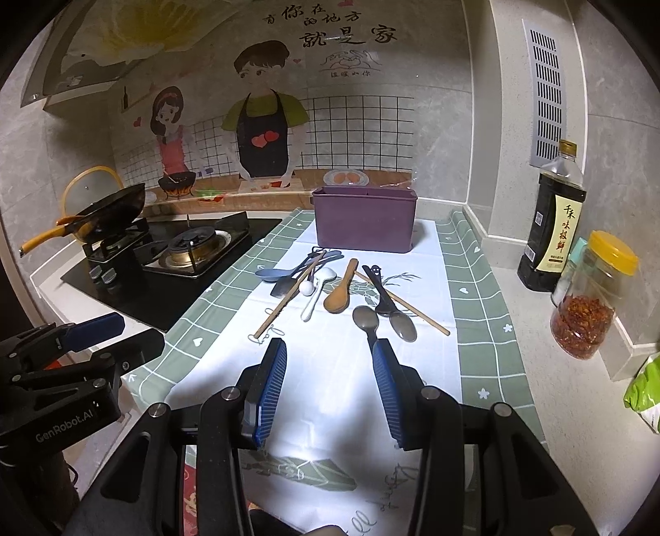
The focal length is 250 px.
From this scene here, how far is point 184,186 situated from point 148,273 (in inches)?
17.86

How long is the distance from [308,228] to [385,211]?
215 mm

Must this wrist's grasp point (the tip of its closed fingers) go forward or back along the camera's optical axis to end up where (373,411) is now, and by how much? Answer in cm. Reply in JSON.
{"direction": "forward", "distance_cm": 8.5}

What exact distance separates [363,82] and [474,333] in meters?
0.570

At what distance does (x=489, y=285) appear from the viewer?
0.344m

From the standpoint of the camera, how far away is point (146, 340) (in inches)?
4.87

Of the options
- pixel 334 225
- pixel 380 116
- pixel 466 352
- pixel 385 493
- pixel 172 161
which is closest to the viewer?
pixel 385 493

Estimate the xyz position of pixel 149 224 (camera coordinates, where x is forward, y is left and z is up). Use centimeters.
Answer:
(76.6, 67.8, 20.9)

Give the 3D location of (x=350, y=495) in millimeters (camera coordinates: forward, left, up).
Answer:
(143, -16, -167)

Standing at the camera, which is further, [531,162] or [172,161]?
[172,161]

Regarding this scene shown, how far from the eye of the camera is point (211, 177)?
2.324 ft

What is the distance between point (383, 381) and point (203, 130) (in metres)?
0.836

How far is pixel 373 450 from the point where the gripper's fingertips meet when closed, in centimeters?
11.4

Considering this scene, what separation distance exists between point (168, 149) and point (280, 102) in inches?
18.52

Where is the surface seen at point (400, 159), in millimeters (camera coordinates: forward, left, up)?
(550, -172, 291)

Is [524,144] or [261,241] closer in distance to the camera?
[524,144]

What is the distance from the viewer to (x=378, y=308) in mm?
338

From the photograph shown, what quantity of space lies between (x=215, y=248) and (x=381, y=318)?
1.267 ft

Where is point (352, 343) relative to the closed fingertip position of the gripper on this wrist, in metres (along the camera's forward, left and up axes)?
(0.162, -0.026, -0.038)

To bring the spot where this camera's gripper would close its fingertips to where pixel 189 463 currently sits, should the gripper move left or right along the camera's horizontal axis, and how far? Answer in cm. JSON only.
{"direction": "left", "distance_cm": 12.9}

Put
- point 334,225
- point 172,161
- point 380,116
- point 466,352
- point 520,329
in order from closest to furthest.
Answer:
point 466,352 → point 520,329 → point 334,225 → point 380,116 → point 172,161

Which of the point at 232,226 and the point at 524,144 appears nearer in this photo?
the point at 524,144

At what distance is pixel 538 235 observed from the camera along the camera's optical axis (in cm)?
31.2

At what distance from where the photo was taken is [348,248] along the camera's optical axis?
0.482m

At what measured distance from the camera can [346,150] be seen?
0.574 metres

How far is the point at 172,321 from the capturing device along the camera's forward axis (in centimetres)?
32.8

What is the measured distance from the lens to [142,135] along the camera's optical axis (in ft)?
2.174
